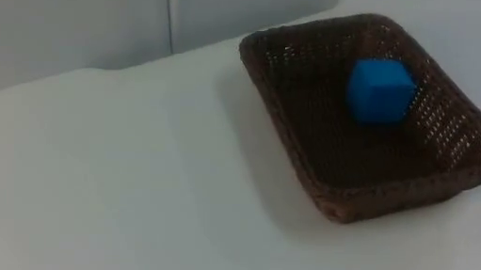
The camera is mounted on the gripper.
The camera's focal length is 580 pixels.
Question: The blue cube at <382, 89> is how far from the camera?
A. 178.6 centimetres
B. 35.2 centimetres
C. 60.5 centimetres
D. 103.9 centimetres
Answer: C

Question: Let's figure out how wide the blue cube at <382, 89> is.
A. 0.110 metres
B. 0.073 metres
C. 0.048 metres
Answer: B

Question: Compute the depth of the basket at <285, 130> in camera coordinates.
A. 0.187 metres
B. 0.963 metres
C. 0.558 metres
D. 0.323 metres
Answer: C

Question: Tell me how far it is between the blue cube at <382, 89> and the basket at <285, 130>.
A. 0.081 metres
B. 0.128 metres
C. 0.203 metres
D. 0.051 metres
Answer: B

